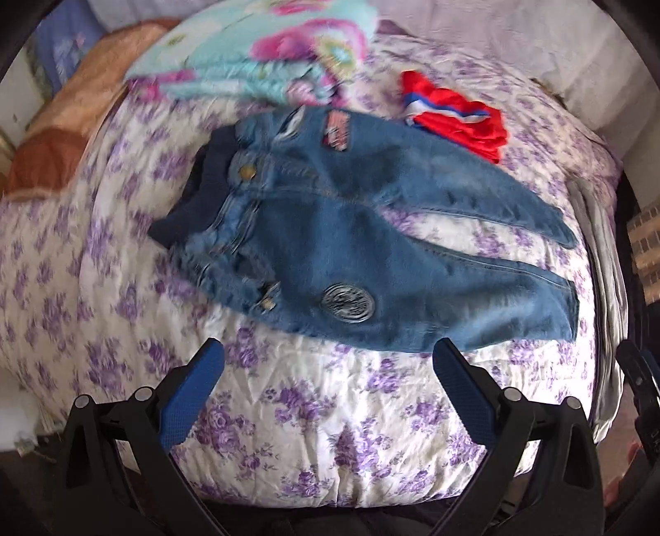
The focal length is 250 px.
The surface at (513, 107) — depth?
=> About 42.4 centimetres.
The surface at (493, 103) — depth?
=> About 44.3 centimetres.
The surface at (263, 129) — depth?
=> About 27.1 centimetres.
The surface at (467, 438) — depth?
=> About 23.1 centimetres.
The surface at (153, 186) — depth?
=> About 26.8 centimetres.
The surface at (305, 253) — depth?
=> About 25.8 centimetres.
